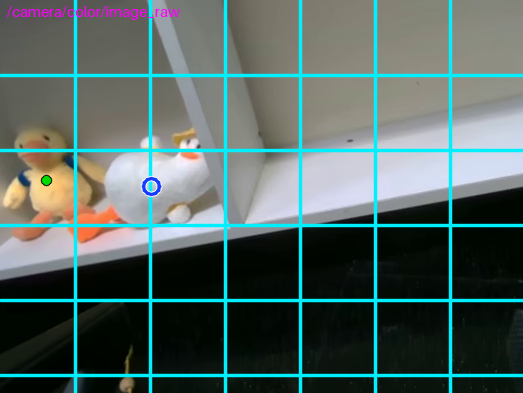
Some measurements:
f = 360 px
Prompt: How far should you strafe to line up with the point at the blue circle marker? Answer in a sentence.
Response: Measured sideways from the fingers, the position of the point at the blue circle marker is 143 mm to the left.

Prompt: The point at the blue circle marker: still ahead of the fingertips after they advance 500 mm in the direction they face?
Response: No

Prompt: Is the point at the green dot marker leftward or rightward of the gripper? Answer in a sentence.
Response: Relative to the end effector, the point at the green dot marker falls on the left.

